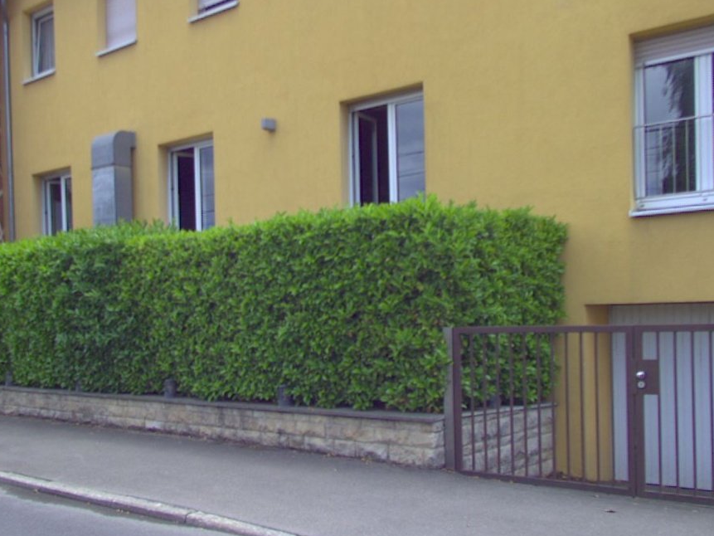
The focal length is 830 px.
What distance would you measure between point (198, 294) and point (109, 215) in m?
4.93

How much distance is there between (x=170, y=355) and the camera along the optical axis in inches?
402

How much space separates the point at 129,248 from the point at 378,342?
3.95m

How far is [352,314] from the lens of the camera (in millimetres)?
8443

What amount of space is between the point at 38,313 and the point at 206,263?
3.48m

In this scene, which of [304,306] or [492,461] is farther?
[304,306]

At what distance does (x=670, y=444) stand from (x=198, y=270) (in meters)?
5.77

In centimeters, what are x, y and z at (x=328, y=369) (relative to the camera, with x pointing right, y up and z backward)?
(-31, -105, -876)

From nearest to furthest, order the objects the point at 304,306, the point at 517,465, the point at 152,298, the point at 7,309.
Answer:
the point at 517,465 → the point at 304,306 → the point at 152,298 → the point at 7,309

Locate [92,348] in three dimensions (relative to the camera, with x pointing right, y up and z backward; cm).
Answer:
(-364, -106, -1098)

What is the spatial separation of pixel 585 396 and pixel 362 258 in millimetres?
3301

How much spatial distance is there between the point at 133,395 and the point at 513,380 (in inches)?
195

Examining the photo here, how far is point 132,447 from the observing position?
31.5 feet

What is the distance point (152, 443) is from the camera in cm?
980

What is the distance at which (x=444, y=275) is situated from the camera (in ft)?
26.7

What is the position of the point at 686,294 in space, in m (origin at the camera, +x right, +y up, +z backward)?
(3.43, -0.29, -9.34)

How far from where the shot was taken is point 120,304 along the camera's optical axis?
10.6 m

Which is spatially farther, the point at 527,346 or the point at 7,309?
the point at 7,309

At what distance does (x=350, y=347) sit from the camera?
339 inches

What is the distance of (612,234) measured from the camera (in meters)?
9.78

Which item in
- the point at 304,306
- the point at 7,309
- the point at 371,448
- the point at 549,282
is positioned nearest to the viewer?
the point at 371,448

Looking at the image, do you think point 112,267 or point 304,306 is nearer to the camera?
point 304,306

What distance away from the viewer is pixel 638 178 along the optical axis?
9.77 metres
